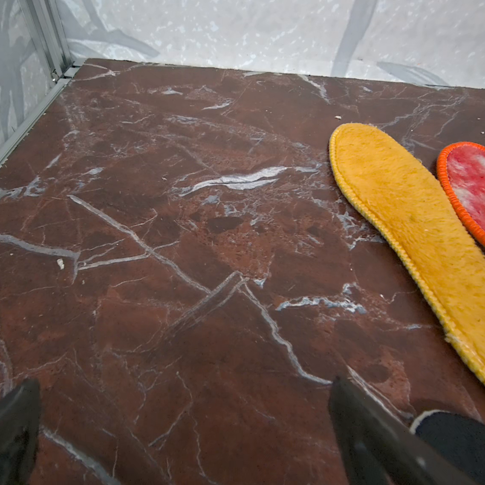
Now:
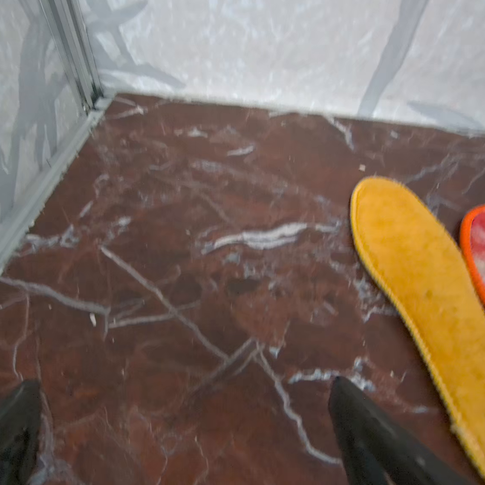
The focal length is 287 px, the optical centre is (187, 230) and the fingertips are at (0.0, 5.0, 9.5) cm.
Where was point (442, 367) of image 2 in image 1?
[432, 282]
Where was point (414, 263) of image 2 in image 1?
[396, 192]
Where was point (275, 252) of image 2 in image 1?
[256, 193]
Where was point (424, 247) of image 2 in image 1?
[404, 178]
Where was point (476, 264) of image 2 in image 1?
[455, 191]
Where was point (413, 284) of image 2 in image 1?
[396, 210]
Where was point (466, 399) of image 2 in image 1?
[457, 308]
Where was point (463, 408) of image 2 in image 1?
[456, 317]
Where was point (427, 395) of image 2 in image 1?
[419, 313]
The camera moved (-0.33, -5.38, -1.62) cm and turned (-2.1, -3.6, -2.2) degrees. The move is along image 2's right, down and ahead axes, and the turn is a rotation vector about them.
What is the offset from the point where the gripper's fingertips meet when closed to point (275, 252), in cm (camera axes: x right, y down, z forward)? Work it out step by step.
Match in image 1: (256, 193)
Lens distortion: small
Corrected for the turn = (256, 193) rotated by (2.1, 3.6, 2.2) degrees = (277, 185)
Disparity in y = 185 - 252 = -67 px
Pixels from centre = 185 - 230 = -45 px
Depth = (focal length * move down - pixels from centre * move ahead) / disparity = (287 * (-5.38) - (-45) * (-1.62)) / (-67) = (-1544.06 - 72.9) / (-67) = -1616.96 / (-67) = 24.1 cm
Right of the camera = (x - centre x) * depth / focal length = (275 - 187) * 24.1 / 287 = 7.4 cm
Down from the camera = (y - centre y) * depth / focal length = (252 - 230) * 24.1 / 287 = 1.8 cm
From the fingertips = (right, down, depth) - fingertips = (7.4, 1.8, 24.1) - (0.0, 5.0, 9.5) = (7.4, -3.2, 14.6) cm
Is that point where the fingertips would close? no
